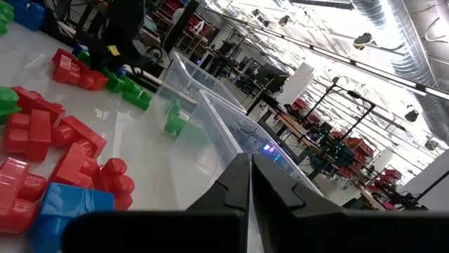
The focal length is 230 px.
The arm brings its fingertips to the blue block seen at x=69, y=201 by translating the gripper 15.7 cm to the left, 8.6 cm down and 7.9 cm forward.
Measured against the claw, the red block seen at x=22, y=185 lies left.
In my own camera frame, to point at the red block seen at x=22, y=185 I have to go down.
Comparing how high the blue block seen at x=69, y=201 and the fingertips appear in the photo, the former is lower.
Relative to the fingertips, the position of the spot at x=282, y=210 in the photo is lower.
